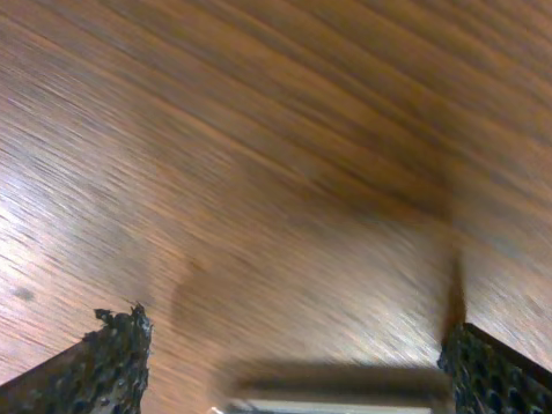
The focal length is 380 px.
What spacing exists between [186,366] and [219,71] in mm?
77

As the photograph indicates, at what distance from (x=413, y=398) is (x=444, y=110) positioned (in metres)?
0.072

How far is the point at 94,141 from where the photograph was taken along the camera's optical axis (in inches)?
3.52

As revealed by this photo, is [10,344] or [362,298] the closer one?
[362,298]

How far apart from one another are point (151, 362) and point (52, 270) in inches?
1.41

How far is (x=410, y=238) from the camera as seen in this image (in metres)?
0.083

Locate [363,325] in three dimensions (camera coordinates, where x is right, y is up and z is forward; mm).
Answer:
(22, -29, 92)

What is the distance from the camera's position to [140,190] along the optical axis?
0.299 ft

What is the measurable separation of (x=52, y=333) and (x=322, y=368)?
2.97 inches

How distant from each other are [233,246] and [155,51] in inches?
1.82

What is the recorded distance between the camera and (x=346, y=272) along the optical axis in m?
0.088

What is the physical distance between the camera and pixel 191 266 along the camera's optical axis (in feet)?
0.311

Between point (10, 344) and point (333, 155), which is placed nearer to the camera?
point (333, 155)

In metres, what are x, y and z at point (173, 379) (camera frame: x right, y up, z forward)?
(-0.029, -0.048, 0.107)

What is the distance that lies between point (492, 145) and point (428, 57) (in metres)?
0.022

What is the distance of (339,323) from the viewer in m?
0.093

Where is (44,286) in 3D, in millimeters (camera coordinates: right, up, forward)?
(-61, -21, 104)

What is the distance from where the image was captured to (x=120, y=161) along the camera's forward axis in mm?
90

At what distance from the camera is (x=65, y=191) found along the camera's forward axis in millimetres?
95

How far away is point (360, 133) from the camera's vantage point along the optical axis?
0.256 ft
